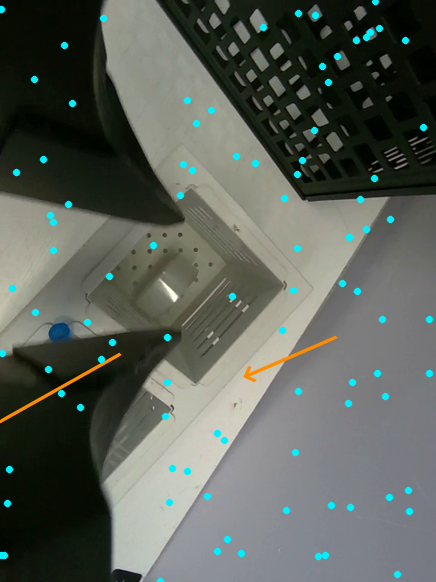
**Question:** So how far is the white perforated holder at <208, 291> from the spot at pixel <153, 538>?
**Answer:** ~27.5 cm

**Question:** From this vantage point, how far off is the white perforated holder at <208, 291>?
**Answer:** ~28.2 cm

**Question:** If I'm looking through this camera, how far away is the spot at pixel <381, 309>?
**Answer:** ~30.7 cm

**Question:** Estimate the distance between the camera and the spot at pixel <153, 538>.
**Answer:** ~36.4 cm

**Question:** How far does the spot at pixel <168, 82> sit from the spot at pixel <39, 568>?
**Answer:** ~31.2 cm

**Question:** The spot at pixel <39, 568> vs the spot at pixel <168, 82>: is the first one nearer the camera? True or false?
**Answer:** true

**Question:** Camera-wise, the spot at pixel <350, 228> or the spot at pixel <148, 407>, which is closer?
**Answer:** the spot at pixel <148, 407>

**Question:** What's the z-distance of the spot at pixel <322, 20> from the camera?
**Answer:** ~17.4 cm

